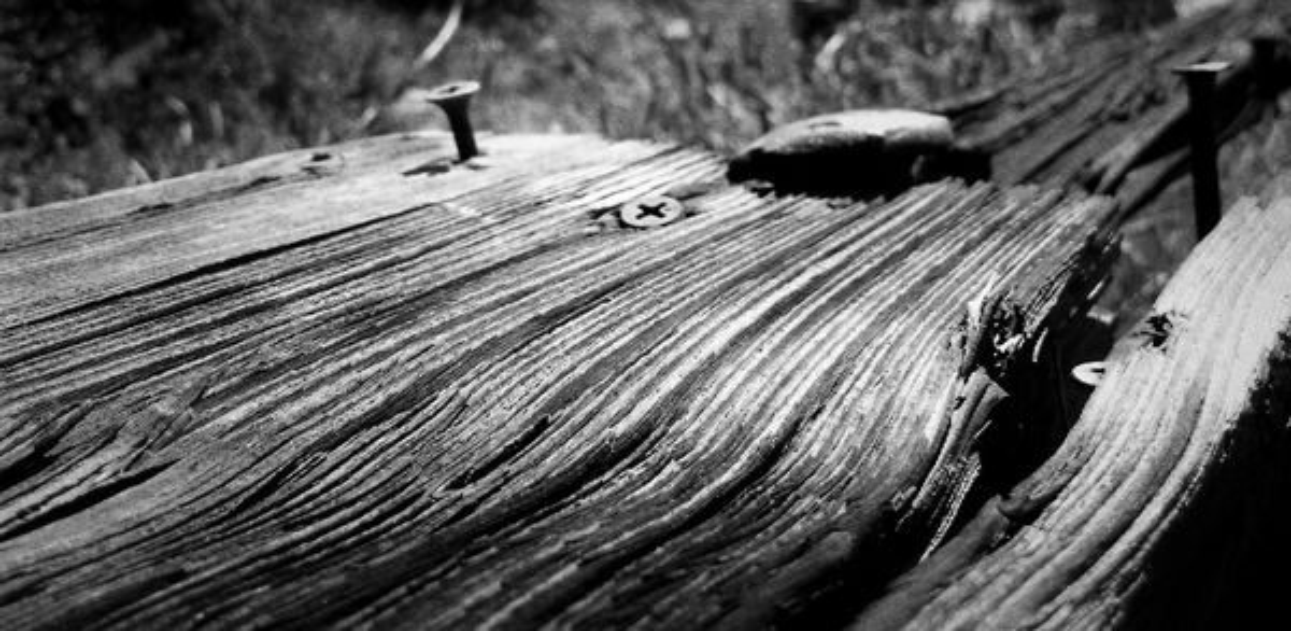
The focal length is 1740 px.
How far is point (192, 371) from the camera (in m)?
0.26
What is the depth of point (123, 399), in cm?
24.9
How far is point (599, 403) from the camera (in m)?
0.24
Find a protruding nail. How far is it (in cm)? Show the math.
Location: (1203, 143)
Endpoints: (1201, 63), (1208, 233)
Size in the image = √((1208 - 1201)² + (233 - 63)²) = 170 px
True size ≈ 3.2 cm
Depth = focal length · true size / size in the image = 1740 · 3.2 / 170 = 32.8 cm
